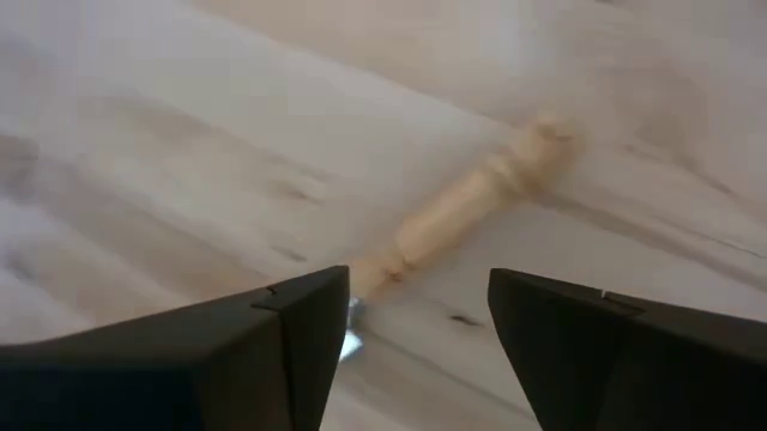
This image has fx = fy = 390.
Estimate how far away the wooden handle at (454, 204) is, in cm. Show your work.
True span ≈ 1.6 cm
Edges: (444, 189), (471, 228)
Span in the image = √((471 - 444)² + (228 - 189)²) = 47 px
Distance = focal length × true span / span in the image = 390 × 1.6 / 47 = 13.3 cm
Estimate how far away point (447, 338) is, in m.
0.156
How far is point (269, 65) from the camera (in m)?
0.158
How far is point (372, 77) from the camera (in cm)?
14.6
